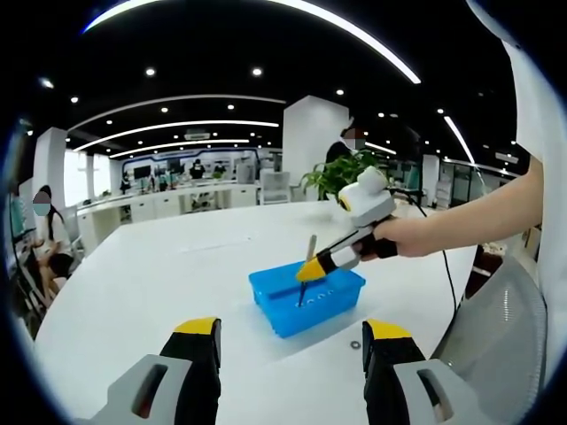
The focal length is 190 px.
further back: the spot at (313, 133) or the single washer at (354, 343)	spot at (313, 133)
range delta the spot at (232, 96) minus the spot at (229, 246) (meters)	2.3
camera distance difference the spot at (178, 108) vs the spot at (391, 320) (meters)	2.7
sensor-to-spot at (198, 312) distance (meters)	0.3
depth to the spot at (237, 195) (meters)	2.7
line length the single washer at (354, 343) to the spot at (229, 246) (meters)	0.5
